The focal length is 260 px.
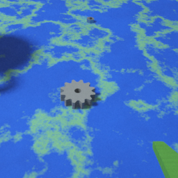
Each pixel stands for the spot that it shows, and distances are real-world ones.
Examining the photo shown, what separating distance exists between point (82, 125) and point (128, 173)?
5.6cm

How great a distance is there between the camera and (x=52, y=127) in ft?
0.708

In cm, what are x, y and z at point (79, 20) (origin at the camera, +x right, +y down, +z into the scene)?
(-1.4, -9.7, 36.5)

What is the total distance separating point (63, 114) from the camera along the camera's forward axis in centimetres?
22.7

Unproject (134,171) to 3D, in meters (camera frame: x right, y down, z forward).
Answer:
(0.034, 0.061, 0.189)

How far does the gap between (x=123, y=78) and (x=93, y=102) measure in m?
0.051

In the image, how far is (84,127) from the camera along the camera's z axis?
217 millimetres

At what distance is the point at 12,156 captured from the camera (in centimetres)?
19.2

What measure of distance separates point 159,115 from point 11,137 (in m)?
0.131

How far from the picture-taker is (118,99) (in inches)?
9.68

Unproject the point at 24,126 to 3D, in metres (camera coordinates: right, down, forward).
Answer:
(-0.054, 0.032, 0.214)

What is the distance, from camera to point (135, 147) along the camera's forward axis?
0.205 metres

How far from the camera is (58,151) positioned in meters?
0.198

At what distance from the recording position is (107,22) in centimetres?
36.6

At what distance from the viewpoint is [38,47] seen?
1.008 feet
